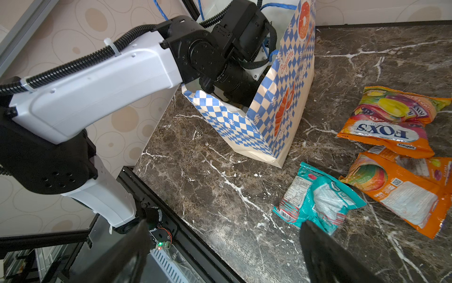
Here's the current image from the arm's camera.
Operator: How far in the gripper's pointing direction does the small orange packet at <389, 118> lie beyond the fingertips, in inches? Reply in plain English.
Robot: For the fingertips to be even with the small orange packet at <389, 118>, the arm must advance 9.8 in.
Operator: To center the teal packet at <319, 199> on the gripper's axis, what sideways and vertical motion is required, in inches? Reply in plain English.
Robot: The alignment correction needed for the teal packet at <319, 199> in the tool frame is 7.6 in right and 6.4 in down.
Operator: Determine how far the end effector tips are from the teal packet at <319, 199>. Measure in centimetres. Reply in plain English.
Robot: Straight-line range from the fingertips to the teal packet at <319, 199>: 31.2 cm.
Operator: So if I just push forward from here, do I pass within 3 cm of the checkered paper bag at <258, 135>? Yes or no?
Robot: No
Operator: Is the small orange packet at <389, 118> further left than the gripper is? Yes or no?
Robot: No
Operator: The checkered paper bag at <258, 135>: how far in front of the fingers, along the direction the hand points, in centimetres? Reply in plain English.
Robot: For the fingertips to be even with the checkered paper bag at <258, 135>, the arm must advance 15.3 cm.
